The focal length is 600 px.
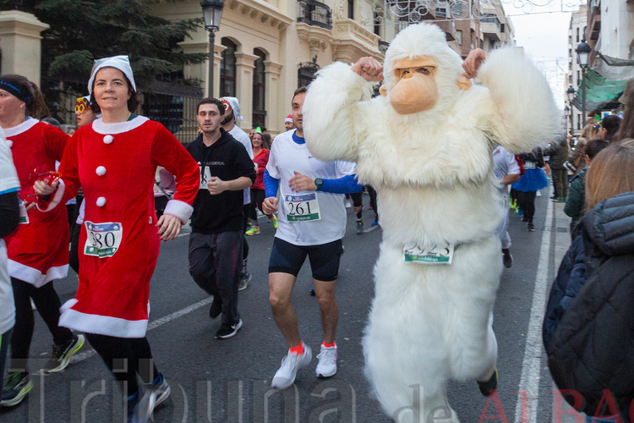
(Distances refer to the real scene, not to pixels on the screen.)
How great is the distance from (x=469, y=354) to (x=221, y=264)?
2782 mm

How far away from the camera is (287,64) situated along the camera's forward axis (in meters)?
23.5

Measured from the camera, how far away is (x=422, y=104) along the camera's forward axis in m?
2.74

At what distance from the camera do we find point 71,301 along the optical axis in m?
3.18

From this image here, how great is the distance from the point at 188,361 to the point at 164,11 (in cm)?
1718

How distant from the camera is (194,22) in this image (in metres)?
16.4

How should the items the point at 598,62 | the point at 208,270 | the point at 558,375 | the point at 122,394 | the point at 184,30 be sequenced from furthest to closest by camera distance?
the point at 598,62 > the point at 184,30 > the point at 208,270 > the point at 122,394 > the point at 558,375

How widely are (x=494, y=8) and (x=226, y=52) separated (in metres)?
44.5

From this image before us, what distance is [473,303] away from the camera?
2.62 m

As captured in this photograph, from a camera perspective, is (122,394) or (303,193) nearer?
(122,394)

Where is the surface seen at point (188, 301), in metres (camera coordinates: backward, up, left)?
(-6.20, -0.91, 1.29)

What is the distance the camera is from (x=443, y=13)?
144 feet

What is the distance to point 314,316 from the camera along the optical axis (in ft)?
18.5

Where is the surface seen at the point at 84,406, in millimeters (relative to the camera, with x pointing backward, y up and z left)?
(-3764, -1176, 1399)

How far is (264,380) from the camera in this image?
4089 mm

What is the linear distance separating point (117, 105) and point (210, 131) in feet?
5.54

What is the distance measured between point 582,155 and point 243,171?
3.56m

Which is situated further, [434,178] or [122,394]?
[122,394]

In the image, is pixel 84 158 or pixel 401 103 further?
pixel 84 158

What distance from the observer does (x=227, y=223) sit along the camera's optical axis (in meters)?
5.00

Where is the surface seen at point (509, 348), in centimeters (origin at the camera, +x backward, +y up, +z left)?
(-470, -107, -151)

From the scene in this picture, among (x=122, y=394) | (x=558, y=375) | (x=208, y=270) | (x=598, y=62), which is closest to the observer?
(x=558, y=375)

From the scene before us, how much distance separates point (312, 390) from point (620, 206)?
2.82 metres
